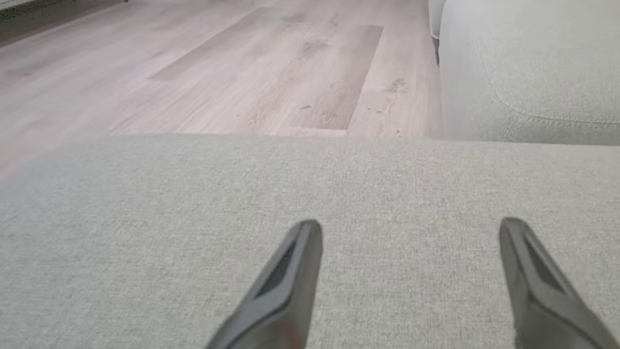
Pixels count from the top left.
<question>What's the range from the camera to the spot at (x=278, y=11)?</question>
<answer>259.3 centimeters</answer>
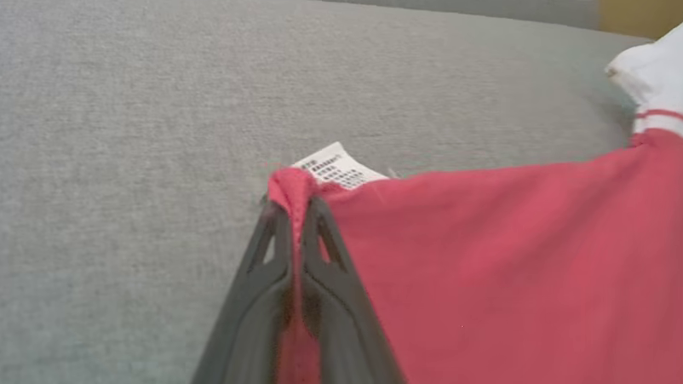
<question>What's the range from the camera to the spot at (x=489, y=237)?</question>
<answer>18.2 centimeters</answer>
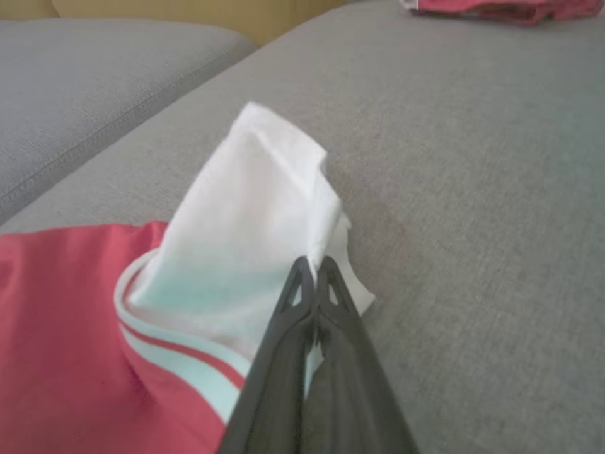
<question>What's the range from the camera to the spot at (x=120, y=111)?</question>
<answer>40.9 centimeters</answer>
